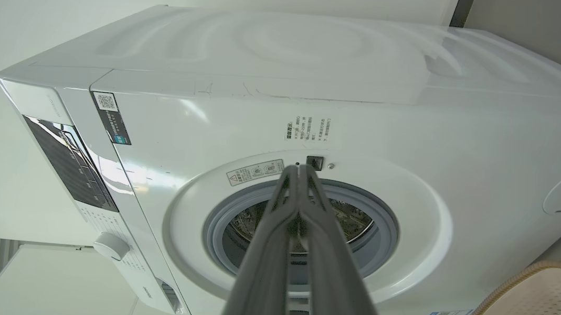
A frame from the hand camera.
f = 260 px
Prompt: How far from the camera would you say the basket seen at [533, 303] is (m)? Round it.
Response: 0.40 metres

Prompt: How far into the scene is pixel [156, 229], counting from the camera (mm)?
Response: 415 millimetres

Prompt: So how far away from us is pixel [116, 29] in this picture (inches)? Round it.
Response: 17 inches

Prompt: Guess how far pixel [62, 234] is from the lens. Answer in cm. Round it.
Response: 137 centimetres

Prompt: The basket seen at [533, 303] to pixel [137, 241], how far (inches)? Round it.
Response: 27 inches

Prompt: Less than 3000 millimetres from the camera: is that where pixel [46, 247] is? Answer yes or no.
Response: yes

